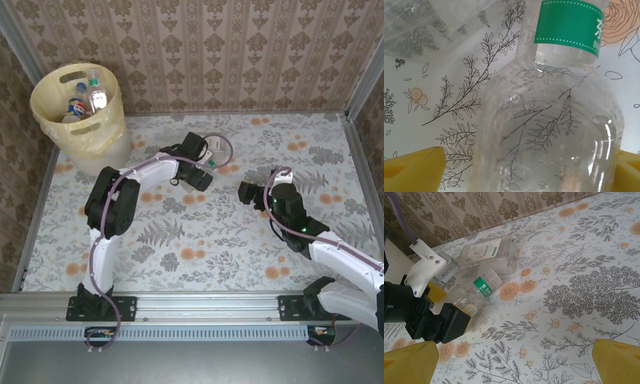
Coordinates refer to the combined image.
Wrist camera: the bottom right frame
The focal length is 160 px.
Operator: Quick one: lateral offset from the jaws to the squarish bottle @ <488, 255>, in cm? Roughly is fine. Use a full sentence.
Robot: I need to move sideways to line up with the squarish bottle @ <488, 255>, and the move is 5 cm to the left.
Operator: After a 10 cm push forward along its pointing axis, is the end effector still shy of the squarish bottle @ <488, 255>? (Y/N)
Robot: Y
